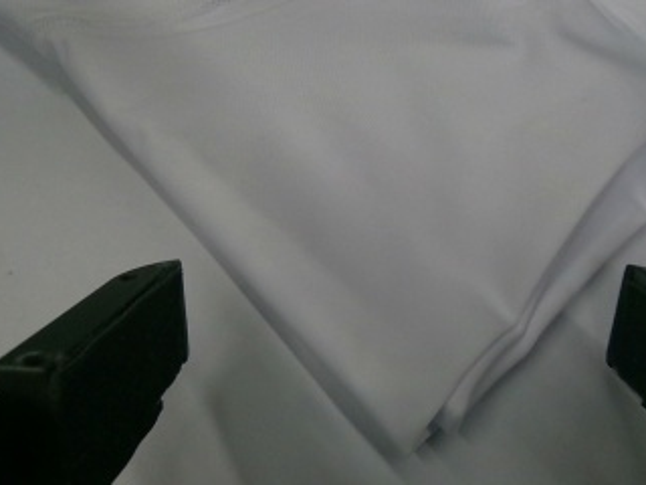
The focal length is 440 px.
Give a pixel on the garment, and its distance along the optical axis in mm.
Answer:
(380, 223), 111 mm

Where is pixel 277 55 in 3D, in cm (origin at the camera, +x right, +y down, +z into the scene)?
(-1.5, -6.2, 14.6)

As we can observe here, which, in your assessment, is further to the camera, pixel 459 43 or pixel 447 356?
pixel 459 43

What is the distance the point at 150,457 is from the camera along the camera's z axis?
0.317 feet

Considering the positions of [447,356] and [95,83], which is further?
[95,83]

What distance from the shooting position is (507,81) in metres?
0.126

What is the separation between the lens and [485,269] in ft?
0.327

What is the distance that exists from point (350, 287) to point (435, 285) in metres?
0.019

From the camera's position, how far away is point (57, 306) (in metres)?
0.119

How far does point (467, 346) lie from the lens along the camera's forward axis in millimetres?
89

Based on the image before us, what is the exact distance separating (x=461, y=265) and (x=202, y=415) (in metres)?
0.068

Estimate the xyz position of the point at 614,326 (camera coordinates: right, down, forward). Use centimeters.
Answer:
(5.3, 1.5, 7.6)

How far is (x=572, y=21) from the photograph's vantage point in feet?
0.432

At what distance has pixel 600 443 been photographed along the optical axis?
0.086 meters

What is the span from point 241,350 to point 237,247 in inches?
0.98

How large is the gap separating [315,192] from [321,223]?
1.0cm

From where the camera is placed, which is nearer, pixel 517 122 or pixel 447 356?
pixel 447 356

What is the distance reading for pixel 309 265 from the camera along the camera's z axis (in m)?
0.104
